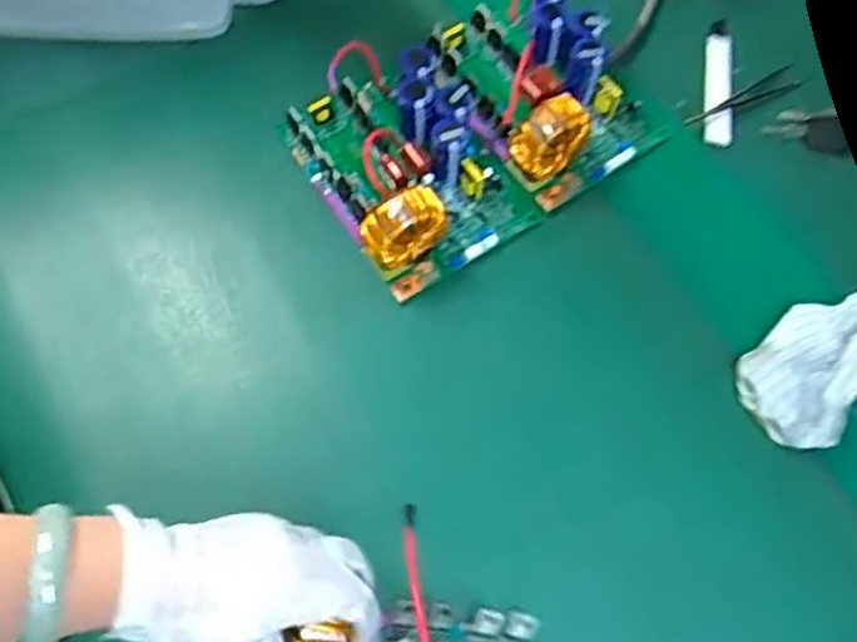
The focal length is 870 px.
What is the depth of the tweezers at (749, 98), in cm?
77.7
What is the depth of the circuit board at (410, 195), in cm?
70.7
